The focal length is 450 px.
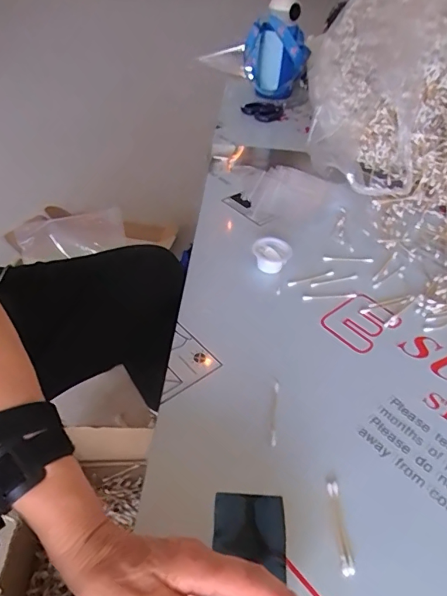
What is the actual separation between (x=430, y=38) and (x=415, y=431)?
2.017ft

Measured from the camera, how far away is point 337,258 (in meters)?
0.651

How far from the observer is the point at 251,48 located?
1051mm

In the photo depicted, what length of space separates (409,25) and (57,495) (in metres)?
0.844

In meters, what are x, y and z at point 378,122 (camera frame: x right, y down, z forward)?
(0.260, -0.296, 0.765)

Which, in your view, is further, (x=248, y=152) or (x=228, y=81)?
(x=228, y=81)

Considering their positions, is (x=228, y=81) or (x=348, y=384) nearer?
(x=348, y=384)

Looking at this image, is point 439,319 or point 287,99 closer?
point 439,319

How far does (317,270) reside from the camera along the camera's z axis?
24.80 inches

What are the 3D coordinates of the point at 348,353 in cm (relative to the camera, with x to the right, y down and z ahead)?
(14.7, 6.5, 53.3)

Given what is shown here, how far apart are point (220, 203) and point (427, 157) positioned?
343mm

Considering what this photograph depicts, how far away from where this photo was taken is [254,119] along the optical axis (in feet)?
3.382

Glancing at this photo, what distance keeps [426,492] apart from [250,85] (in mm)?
993

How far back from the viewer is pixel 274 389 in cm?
48.0

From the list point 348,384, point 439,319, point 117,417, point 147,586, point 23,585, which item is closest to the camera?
point 147,586

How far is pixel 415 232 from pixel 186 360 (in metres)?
0.437

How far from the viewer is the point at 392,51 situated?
2.373 feet

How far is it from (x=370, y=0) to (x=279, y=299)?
0.573 metres

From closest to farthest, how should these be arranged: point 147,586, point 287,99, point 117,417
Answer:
point 147,586 < point 117,417 < point 287,99

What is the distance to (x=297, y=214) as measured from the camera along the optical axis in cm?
72.7

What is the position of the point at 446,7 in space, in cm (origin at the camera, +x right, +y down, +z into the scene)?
(32.8, -42.6, 66.8)

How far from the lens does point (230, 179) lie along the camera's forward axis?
79.9cm

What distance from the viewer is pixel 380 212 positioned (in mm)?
748
